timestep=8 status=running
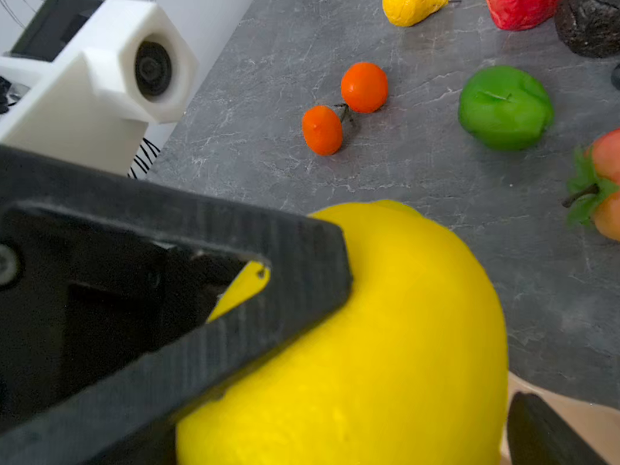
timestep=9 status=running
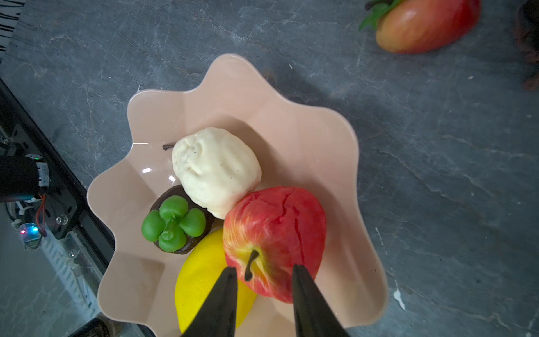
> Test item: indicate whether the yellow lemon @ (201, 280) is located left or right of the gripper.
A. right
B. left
B
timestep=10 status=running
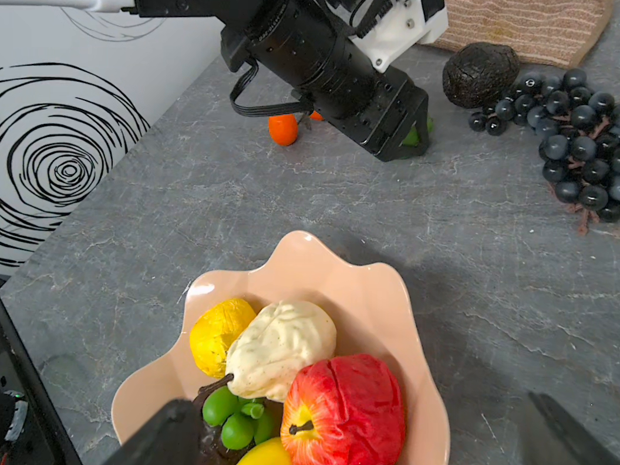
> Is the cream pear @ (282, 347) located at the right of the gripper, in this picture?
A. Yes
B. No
B
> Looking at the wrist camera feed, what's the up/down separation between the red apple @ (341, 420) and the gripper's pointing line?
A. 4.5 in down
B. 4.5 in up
A
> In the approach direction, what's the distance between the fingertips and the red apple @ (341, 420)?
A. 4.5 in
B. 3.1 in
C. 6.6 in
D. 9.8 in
B
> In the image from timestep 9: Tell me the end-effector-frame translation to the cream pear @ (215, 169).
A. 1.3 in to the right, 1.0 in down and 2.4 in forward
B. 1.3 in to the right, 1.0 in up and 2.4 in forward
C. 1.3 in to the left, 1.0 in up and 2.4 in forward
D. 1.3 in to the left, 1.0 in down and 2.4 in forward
C
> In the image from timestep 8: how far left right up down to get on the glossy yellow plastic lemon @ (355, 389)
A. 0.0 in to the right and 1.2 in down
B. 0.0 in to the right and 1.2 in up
B
